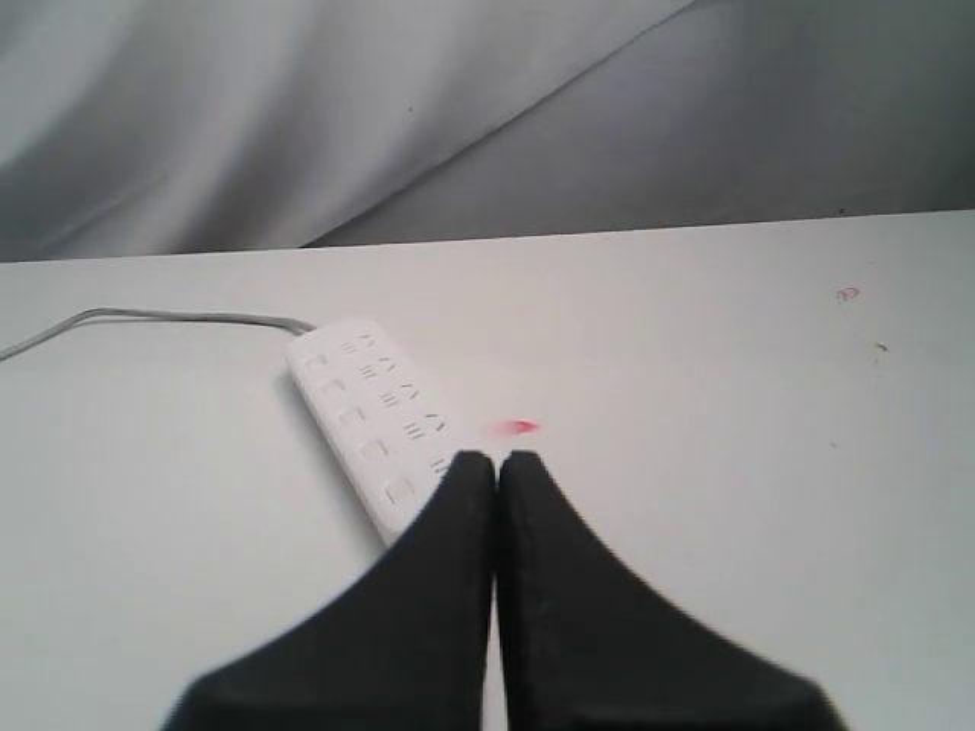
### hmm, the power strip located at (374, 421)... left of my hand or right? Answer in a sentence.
With the gripper as reference, the power strip located at (374, 421) sits to the left.

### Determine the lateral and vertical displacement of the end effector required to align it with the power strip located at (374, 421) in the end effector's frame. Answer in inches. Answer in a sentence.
Aligning the claw with the power strip located at (374, 421) in the end effector's frame takes 2.6 inches to the left and 5.3 inches down.

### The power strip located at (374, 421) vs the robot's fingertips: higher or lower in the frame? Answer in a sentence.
In the frame, the power strip located at (374, 421) appears higher than the robot's fingertips.

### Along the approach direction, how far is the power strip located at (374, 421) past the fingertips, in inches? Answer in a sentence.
The power strip located at (374, 421) lies ahead of the gripper tips, along the gripper axis, by 12.0 inches.

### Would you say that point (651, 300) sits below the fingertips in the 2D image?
No.

